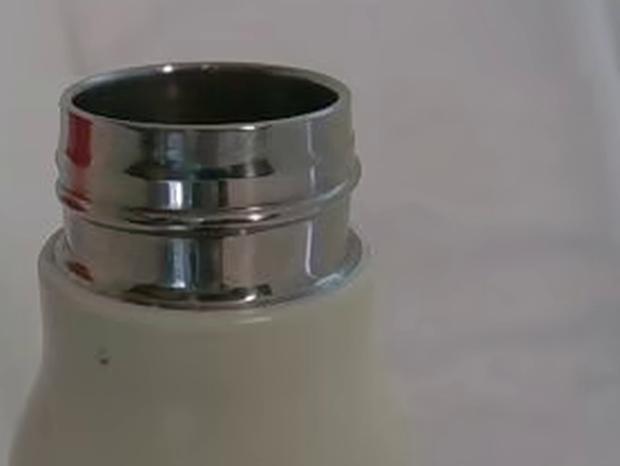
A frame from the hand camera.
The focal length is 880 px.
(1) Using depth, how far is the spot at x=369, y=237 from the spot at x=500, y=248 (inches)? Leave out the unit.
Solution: 2.7
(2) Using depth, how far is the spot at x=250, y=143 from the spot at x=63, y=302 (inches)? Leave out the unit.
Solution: 1.3
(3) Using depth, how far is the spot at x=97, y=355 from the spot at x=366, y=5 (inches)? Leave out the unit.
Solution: 16.5
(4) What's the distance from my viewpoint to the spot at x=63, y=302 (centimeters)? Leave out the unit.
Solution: 11.6
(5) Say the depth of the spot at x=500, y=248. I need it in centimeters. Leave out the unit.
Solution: 48.1
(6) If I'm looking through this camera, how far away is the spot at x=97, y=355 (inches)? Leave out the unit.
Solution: 4.5
